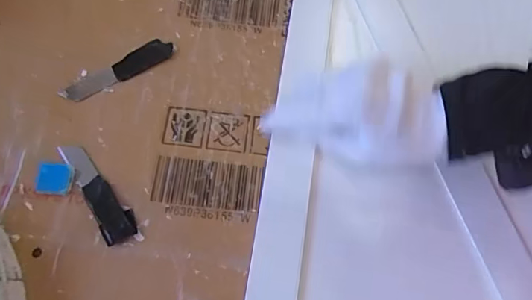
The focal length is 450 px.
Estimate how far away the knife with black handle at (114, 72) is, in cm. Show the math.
Opposite edges: (66, 98), (172, 42)
True size ~ 11.4 cm
Size in the image = sqrt((172 - 66)**2 + (98 - 42)**2) = 120 px
Distance = focal length * true size / size in the image = 450 * 11.4 / 120 = 42.8 cm
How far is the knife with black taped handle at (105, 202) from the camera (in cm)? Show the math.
Opposite edges: (77, 146), (126, 240)
True size ~ 8.9 cm
Size in the image = sqrt((126 - 77)**2 + (240 - 146)**2) = 106 px
Distance = focal length * true size / size in the image = 450 * 8.9 / 106 = 37.8 cm
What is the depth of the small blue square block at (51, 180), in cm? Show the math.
Opposite edges: (35, 178), (72, 178)
True size ~ 3.2 cm
Size in the image = 72 - 35 = 37 px
Distance = focal length * true size / size in the image = 450 * 3.2 / 37 = 38.9 cm
